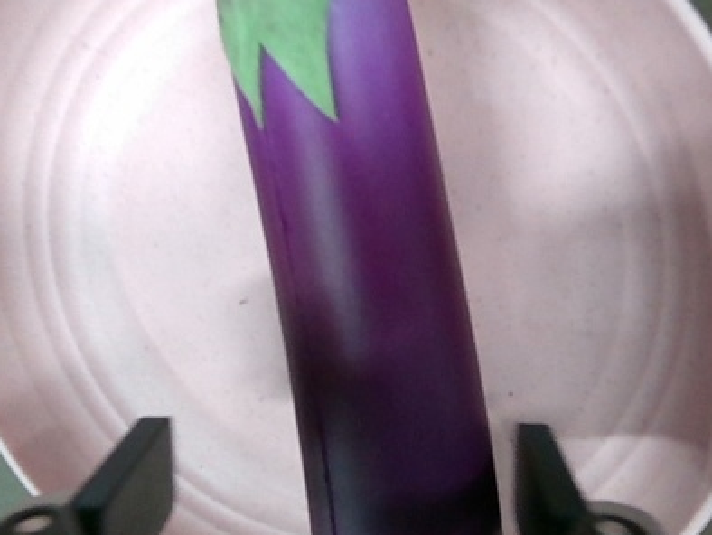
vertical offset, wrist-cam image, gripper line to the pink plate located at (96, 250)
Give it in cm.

4.9 cm up.

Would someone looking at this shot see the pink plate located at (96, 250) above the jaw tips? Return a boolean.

True.

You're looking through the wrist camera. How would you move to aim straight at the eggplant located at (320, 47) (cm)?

Move the gripper 0.1 cm left and 9.3 cm up.

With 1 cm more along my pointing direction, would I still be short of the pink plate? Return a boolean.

true

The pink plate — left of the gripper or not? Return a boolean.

true

